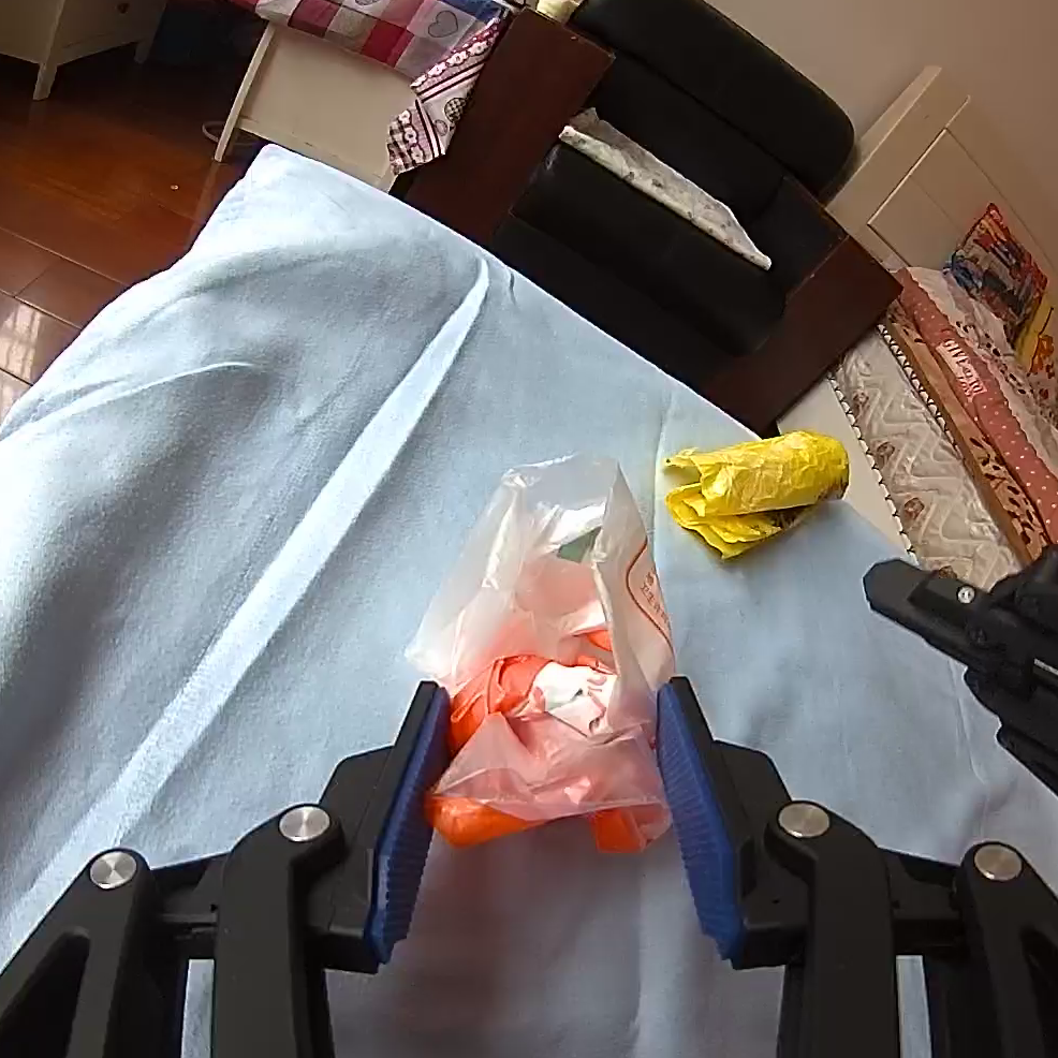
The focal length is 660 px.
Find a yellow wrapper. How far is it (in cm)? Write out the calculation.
Position in the image: (749, 490)
Edge pixels: (750, 442), (766, 538)
Size in pixels = √((766 - 750)² + (538 - 442)²) = 97 px
Physical size ≈ 3.7 cm
Distance from the camera = focal length · physical size / size in pixels = 660 · 3.7 / 97 = 25.2 cm
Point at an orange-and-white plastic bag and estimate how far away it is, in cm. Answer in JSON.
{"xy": [546, 627], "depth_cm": 11.3}
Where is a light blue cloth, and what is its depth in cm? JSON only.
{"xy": [159, 612], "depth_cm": 10.8}
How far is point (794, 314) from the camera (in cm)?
120.8
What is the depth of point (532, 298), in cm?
23.6
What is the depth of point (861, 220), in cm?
156.4
